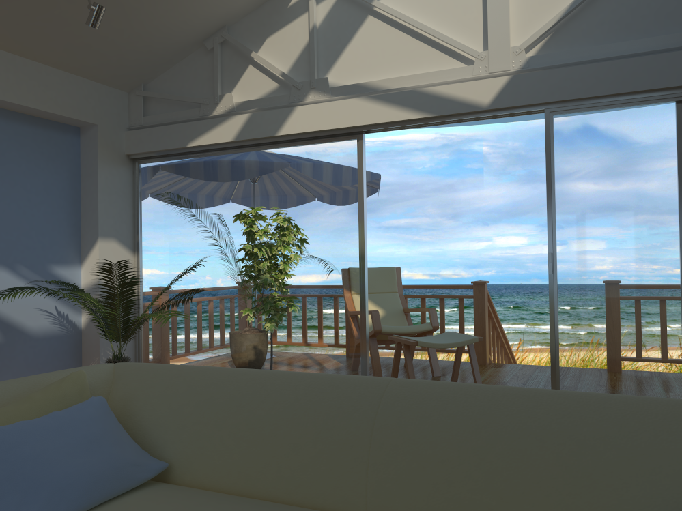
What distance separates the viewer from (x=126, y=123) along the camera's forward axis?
5.28m

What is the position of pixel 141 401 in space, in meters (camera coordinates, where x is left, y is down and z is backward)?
(0.68, 0.50, -2.06)

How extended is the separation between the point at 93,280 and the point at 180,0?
91.4 inches

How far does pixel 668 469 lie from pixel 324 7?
13.3 feet

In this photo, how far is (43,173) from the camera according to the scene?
4736 millimetres

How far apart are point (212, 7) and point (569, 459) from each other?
13.9 feet

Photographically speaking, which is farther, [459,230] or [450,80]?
[459,230]

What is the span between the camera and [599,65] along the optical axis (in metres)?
3.65

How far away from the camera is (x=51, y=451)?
1.65 meters

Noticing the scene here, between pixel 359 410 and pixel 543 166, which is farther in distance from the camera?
pixel 543 166

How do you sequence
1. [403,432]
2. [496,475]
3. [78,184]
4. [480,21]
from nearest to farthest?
[496,475] → [403,432] → [480,21] → [78,184]

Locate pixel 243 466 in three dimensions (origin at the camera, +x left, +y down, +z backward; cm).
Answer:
(29, 63, -181)

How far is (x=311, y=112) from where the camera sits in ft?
14.7

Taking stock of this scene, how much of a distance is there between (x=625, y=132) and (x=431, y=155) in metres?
7.08

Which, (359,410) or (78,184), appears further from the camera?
(78,184)

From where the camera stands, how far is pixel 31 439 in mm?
1646

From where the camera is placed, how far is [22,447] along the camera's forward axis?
161 centimetres

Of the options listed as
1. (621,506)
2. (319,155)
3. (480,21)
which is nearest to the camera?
(621,506)

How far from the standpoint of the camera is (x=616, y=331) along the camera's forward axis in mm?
3668

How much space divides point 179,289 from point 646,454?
4.27 m

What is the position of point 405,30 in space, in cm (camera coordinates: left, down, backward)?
(-45, -159, -428)

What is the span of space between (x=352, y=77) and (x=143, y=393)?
3065 millimetres

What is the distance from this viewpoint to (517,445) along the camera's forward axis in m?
1.52
